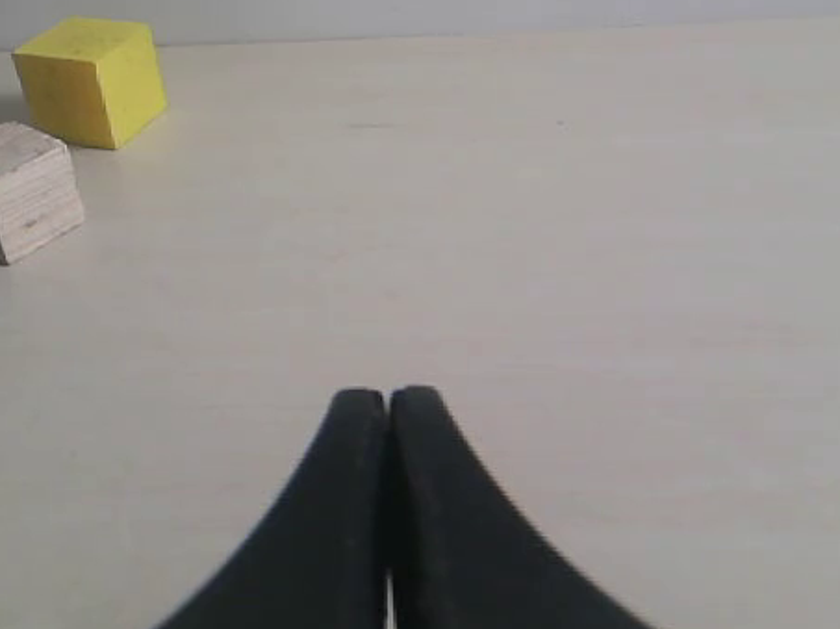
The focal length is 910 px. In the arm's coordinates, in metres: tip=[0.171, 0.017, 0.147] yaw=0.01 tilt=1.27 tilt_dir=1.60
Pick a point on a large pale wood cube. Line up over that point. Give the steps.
Large pale wood cube: at (4, 182)
Going straight down, the gripper lands: below the image
Error right in the image ≈ -0.190 m
Error up in the image ≈ 0.294 m
Image right, in the arm's axes = (cos(yaw), sin(yaw)) = (cos(0.01), sin(0.01)) = (1.000, 0.010)
Image up, in the arm's axes = (-sin(yaw), cos(yaw)) = (-0.010, 1.000)
Move = error right × image right + error up × image up = -0.190 × (1.000, 0.010) + 0.294 × (-0.010, 1.000) = (-0.193, 0.292) m
Goal = tip + move = (0.171, 0.017) + (-0.193, 0.292) = (-0.022, 0.309) m
Distance to move = √((-0.193)² + 0.292²) = 0.350 m
Lined up already (within 0.02 m)? 0.350 ≥ 0.02, so no
